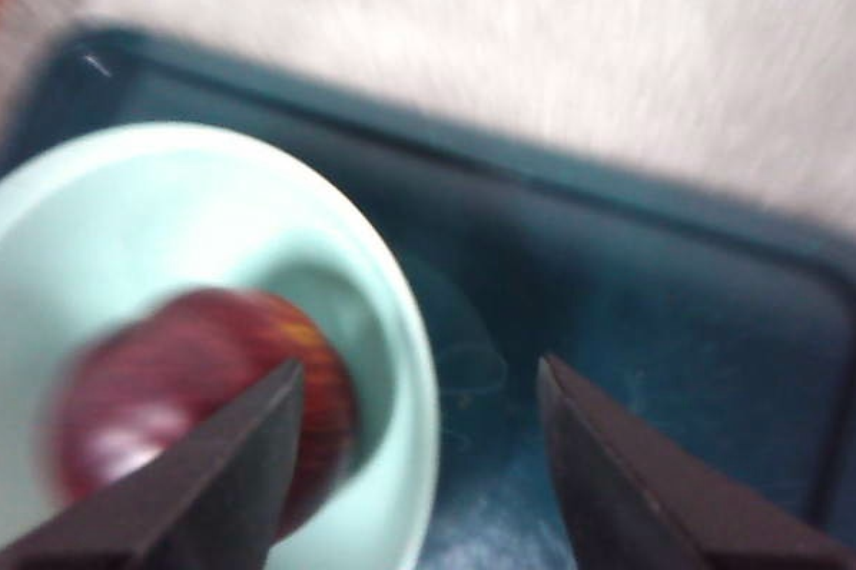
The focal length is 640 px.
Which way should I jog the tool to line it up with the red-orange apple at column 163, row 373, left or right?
left
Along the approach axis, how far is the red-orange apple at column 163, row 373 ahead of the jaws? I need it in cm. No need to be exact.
about 1cm
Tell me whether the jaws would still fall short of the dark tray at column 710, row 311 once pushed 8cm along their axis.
no
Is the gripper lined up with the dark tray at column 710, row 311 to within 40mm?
no
